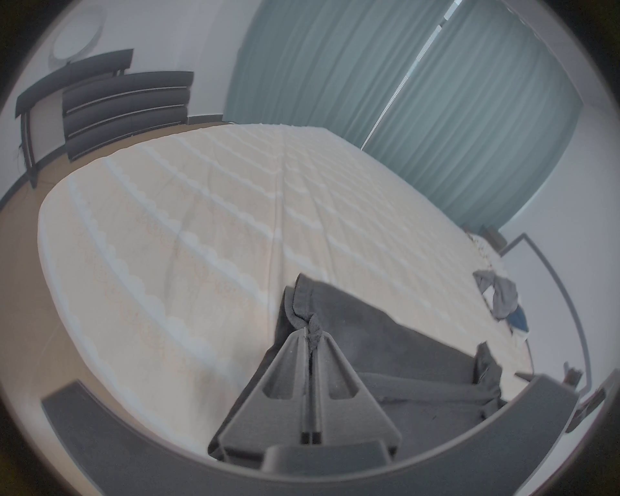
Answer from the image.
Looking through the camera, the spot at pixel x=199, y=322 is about 12cm away.
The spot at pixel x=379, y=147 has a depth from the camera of 126cm.
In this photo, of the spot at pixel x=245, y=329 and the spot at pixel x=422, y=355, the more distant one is the spot at pixel x=422, y=355.
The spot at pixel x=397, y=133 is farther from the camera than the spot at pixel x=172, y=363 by 105cm.
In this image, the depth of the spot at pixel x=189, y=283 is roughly 14cm.
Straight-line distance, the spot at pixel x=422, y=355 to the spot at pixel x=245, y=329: 23cm.
